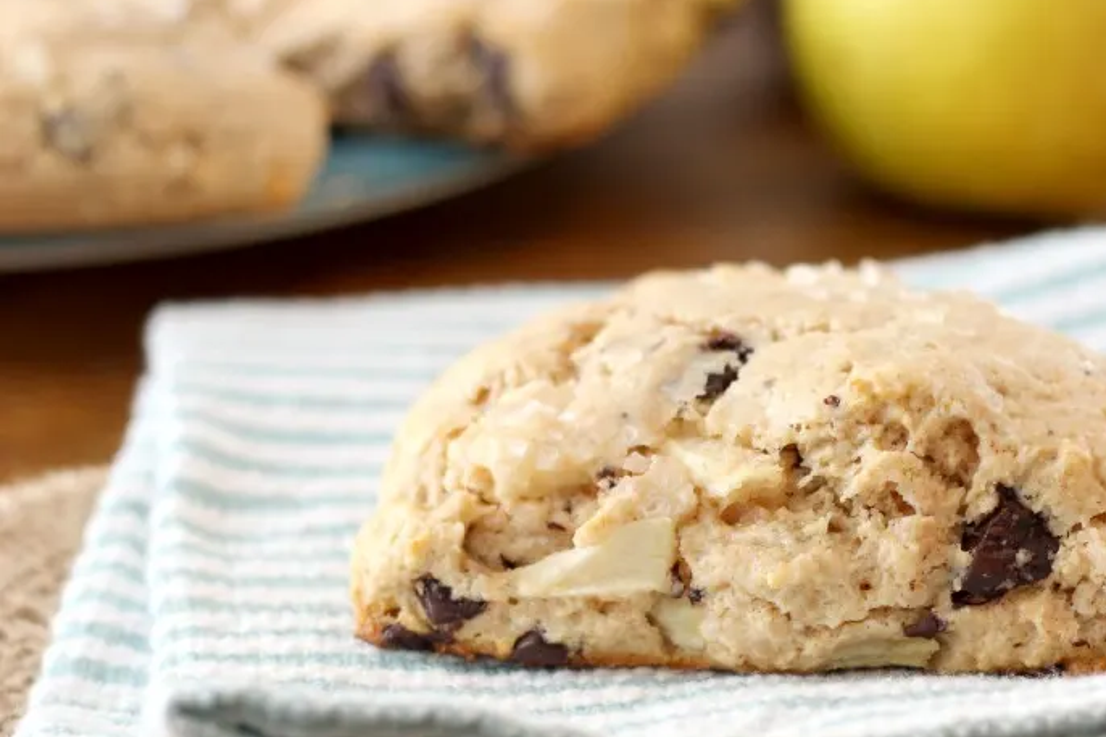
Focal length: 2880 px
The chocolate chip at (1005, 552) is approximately 1.0 cm in width.
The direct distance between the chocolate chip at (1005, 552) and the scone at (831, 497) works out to 1.9 cm.
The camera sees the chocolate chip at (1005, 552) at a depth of 30.2 cm.
